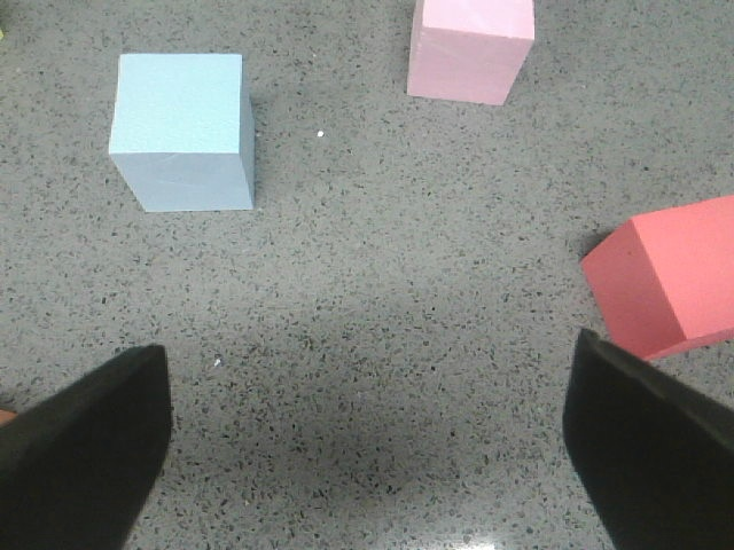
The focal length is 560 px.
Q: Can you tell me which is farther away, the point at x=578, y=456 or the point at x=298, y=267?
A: the point at x=298, y=267
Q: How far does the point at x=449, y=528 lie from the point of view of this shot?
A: 26.5 centimeters
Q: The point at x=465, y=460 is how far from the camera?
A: 27.8 centimeters
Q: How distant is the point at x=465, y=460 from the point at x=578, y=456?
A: 19.6 centimeters
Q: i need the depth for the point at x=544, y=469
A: 27.9 centimeters
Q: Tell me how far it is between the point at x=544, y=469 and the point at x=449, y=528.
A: 5.5 centimeters
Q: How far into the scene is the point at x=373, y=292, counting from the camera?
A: 30.8 centimeters
